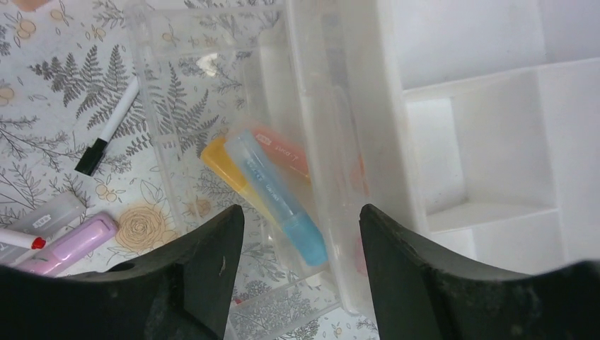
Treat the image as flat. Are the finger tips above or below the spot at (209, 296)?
above
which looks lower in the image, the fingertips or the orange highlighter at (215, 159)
the fingertips
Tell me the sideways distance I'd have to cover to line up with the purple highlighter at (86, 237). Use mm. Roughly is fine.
left 178 millimeters
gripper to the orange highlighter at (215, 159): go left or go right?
left
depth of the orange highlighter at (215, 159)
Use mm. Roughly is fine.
225 millimeters
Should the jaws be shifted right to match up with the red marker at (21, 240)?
nope
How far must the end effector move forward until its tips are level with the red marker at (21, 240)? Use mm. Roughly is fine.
27 millimeters
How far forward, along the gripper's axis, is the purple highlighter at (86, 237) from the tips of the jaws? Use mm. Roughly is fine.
38 millimeters
